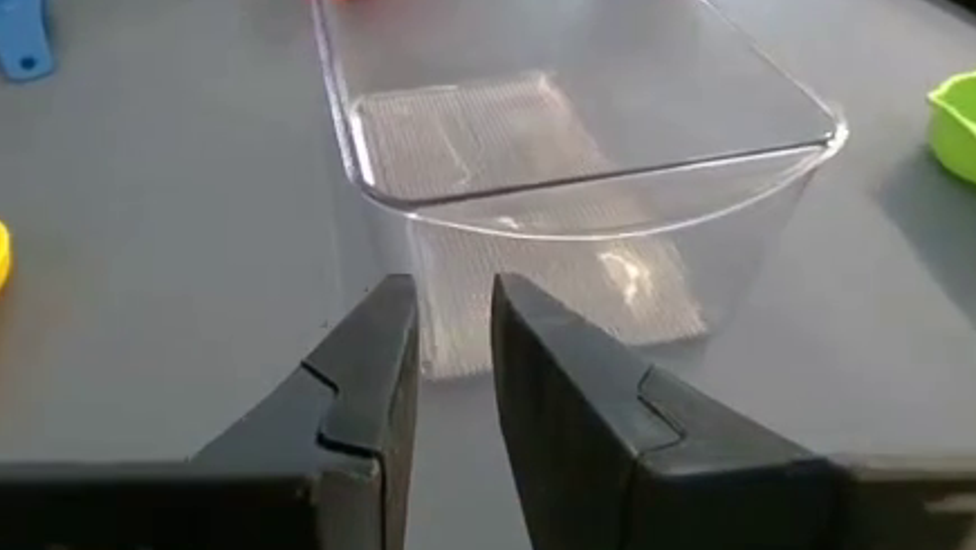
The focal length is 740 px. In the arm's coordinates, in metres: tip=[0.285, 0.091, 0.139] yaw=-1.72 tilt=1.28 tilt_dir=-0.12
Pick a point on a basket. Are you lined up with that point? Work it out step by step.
Basket: at (562, 126)
Going straight down, the gripper lands: below the picture
Offset right in the picture ≈ 0.067 m
Offset up in the picture ≈ 0.276 m
Picture right, in the arm's axes = (cos(yaw), sin(yaw)) = (cos(-1.72), sin(-1.72)) = (-0.149, -0.989)
Picture up, in the arm's axes = (-sin(yaw), cos(yaw)) = (0.989, -0.149)
Move = offset right × picture right + offset up × picture up = 0.067 × (-0.149, -0.989) + 0.276 × (0.989, -0.149) = (0.263, -0.107) m
Target = tip + move = (0.285, 0.091) + (0.263, -0.107) = (0.548, -0.016) m
Length of the move = √(0.263² + (-0.107)²) = 0.284 m
Lined up (within 0.02 m)? 0.284 ≥ 0.02, so no
